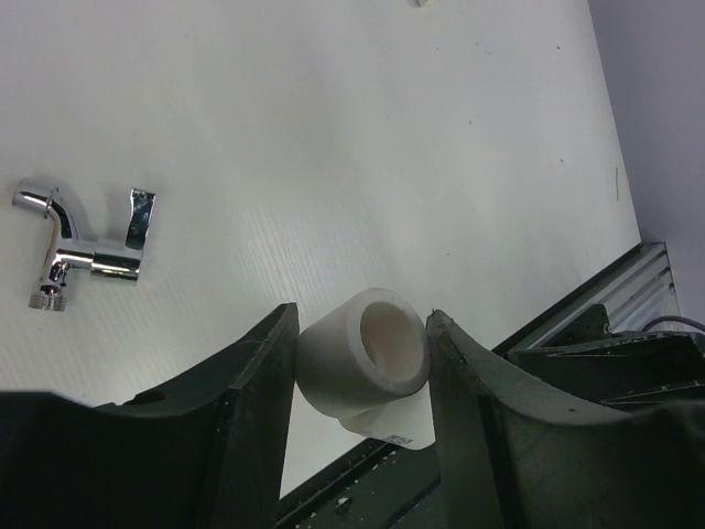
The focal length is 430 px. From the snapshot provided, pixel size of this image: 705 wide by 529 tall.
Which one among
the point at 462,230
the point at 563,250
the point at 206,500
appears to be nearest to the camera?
the point at 206,500

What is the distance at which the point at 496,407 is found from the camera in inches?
2.78

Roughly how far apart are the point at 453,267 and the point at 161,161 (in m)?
0.302

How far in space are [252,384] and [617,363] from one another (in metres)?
0.171

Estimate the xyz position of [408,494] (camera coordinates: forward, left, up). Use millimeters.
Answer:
(426, -50, -228)

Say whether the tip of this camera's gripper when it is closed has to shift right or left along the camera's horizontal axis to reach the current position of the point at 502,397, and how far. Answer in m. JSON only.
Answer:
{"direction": "right", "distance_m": 0.024}

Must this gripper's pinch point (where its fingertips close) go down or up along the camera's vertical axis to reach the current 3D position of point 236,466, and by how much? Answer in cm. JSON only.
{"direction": "down", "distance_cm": 1.7}

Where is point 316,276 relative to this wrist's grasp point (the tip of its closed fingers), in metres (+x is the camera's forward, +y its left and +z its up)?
(0.234, 0.038, 0.009)

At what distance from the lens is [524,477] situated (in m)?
0.057

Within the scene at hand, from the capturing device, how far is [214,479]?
67 mm

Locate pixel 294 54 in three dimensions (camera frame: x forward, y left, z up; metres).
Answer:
(0.376, 0.056, 0.185)

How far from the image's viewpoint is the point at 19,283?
275mm

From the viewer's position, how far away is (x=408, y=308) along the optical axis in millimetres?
138

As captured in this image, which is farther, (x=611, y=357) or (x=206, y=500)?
(x=611, y=357)

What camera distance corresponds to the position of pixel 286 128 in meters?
0.371

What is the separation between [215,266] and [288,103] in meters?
0.154

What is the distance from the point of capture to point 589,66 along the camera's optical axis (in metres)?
0.612

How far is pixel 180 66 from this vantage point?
32.7cm

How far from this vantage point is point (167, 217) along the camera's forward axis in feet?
1.055

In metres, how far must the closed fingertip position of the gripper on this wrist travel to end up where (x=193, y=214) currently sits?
0.230

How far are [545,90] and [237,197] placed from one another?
437 mm

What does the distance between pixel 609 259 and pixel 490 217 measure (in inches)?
10.15

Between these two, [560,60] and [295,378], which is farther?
[560,60]

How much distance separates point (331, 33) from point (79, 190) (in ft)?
0.832

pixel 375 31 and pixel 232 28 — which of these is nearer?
pixel 232 28

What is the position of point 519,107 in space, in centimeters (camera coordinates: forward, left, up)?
(52.9, -19.9, 19.5)

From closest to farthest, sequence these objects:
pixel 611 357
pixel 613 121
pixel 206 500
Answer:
1. pixel 206 500
2. pixel 611 357
3. pixel 613 121
